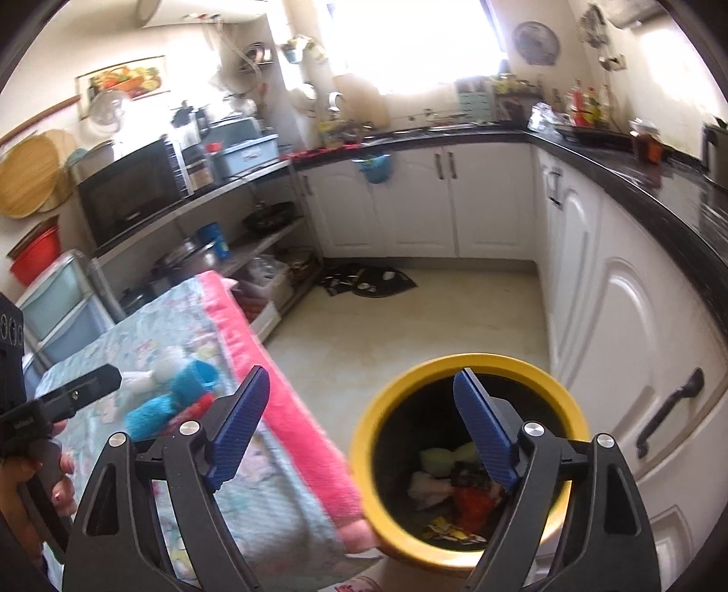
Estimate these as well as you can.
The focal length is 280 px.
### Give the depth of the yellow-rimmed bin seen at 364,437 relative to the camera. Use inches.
11.2 in

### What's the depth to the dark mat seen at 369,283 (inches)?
62.1 in

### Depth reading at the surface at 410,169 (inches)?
48.2 in

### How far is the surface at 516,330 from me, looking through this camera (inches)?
40.3 in

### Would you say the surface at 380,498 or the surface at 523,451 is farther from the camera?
The surface at 380,498

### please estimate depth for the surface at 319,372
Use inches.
43.6 in

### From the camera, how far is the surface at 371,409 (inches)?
12.4 in

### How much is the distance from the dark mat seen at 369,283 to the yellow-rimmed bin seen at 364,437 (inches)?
51.8 in

